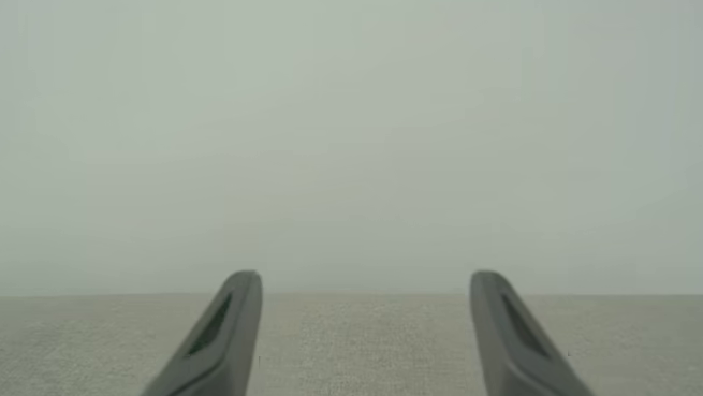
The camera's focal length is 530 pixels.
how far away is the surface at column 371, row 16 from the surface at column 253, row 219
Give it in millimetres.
~287 millimeters

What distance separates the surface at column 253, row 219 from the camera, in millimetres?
~689 millimeters

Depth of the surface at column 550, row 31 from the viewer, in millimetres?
~580 millimeters

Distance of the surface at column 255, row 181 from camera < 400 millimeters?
no

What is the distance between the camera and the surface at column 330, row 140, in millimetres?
~645 millimeters

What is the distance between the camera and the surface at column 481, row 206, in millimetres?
~642 millimeters

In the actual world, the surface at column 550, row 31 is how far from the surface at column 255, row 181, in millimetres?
~384 millimeters

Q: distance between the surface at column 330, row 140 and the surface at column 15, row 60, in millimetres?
~410 millimeters

